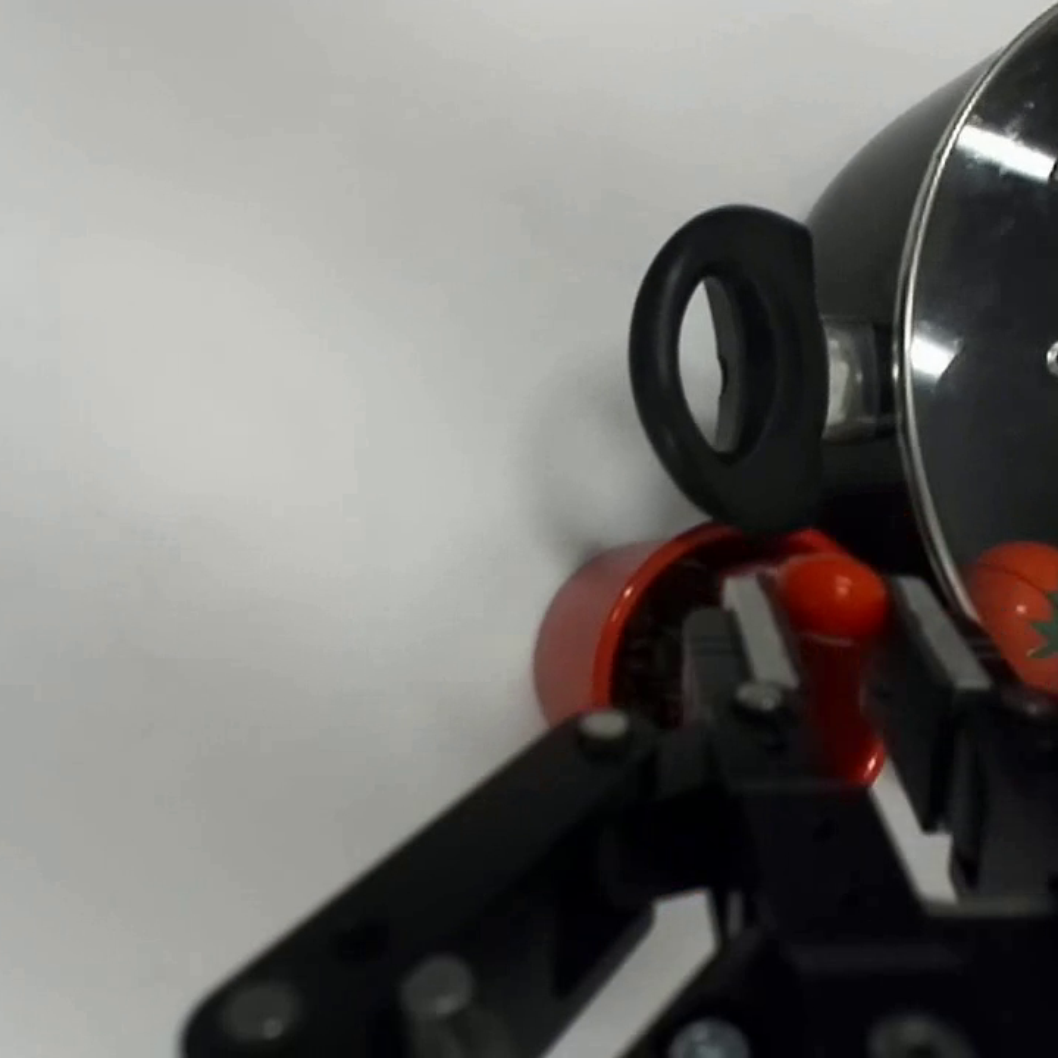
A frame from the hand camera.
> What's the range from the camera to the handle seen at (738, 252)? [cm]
About 25.9 centimetres
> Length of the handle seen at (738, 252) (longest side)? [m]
About 0.076 metres
